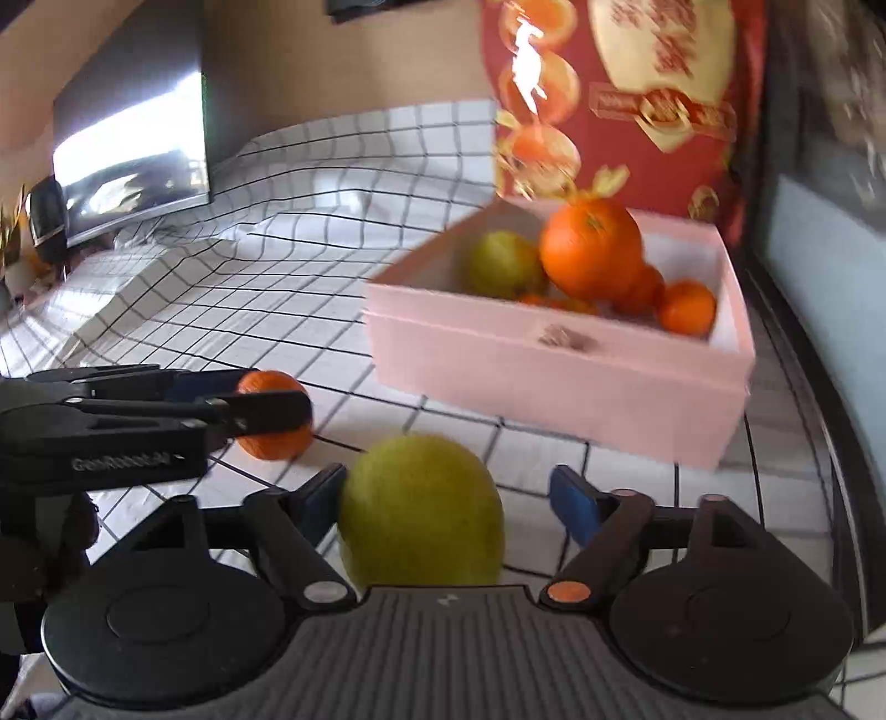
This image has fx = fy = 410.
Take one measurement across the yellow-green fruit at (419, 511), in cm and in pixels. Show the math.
True span ≈ 4.6 cm
Edges: (339, 514), (502, 508)
Span in the image = sqrt((502 - 339)^2 + (514 - 508)^2) = 163 px
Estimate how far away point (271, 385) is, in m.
0.190
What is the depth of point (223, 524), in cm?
7.7
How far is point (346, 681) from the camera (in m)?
0.039
